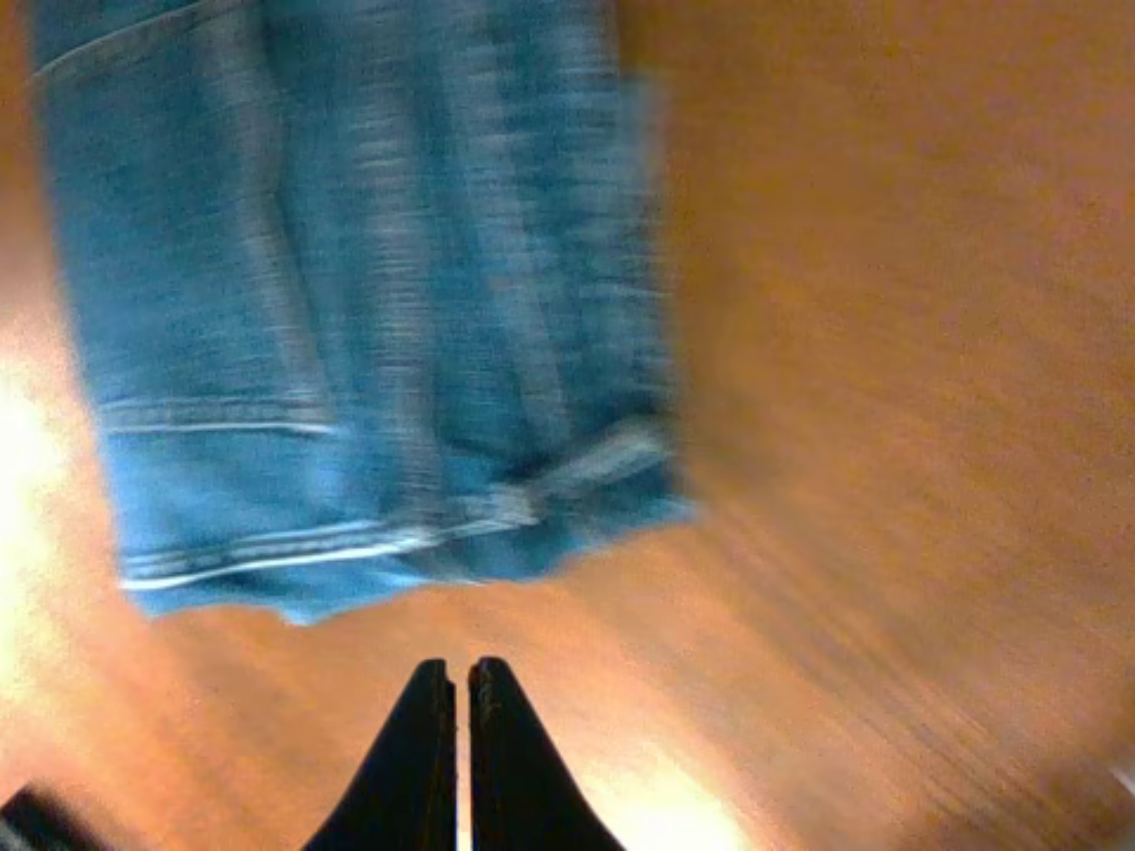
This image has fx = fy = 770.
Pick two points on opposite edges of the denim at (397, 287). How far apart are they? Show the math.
Actual size ≈ 21.0 cm
Edge pixels: (71, 320), (650, 263)
Apparent size = sqrt((650 - 71)^2 + (320 - 263)^2) = 582 px
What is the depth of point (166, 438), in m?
0.280
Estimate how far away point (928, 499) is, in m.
0.295
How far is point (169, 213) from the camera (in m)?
0.264
